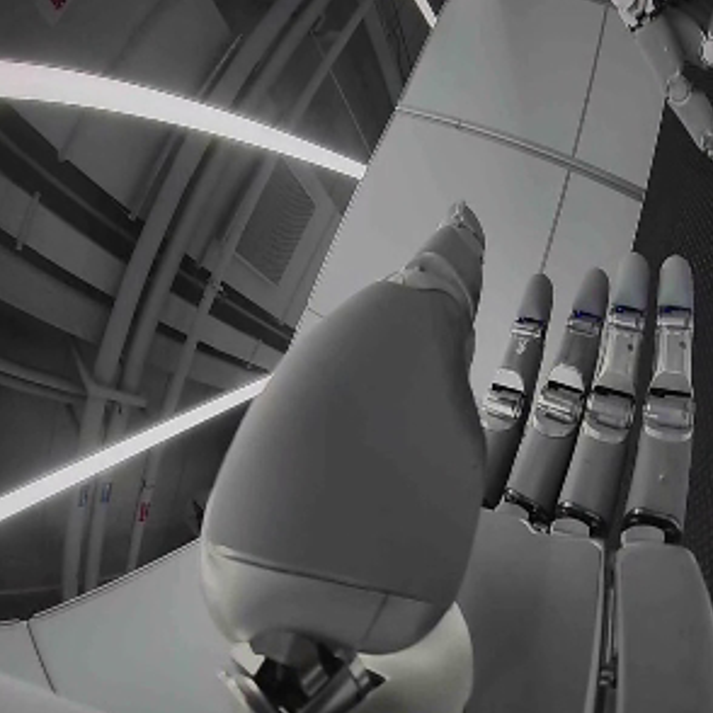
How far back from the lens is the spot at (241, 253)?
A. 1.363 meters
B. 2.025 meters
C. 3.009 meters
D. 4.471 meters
C
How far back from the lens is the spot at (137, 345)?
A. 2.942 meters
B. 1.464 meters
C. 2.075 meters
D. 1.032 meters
C
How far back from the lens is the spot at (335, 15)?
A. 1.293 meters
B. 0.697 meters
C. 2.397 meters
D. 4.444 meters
C
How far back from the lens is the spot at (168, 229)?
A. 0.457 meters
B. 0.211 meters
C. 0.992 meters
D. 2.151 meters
D
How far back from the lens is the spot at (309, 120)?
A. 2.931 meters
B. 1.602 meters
A
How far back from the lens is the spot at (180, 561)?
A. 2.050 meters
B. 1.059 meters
B
